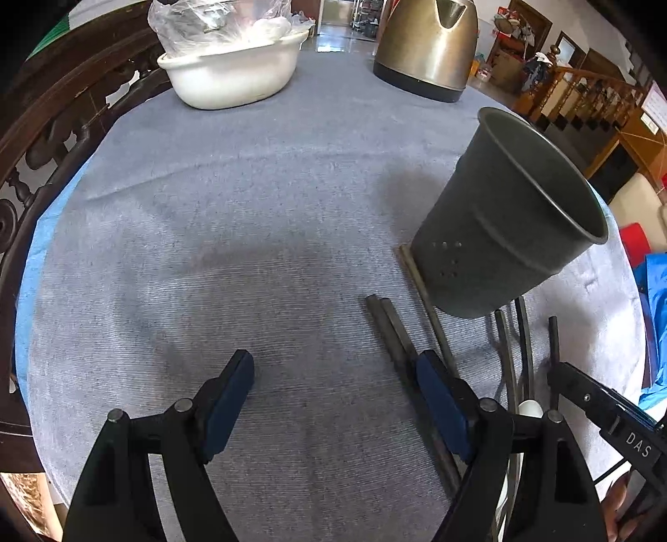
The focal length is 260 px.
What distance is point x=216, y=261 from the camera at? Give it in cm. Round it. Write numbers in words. Fourteen centimetres
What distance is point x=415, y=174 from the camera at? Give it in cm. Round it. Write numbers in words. Nineteen centimetres
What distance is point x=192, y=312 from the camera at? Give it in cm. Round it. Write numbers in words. Thirteen centimetres
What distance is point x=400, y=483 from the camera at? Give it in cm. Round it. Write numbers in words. Ten centimetres
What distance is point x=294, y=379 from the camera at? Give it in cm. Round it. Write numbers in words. Twelve centimetres
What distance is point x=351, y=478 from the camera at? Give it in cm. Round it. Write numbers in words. Ten centimetres
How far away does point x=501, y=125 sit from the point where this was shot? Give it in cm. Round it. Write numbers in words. Nine centimetres
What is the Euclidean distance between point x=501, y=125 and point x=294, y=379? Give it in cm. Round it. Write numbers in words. Seventeen centimetres
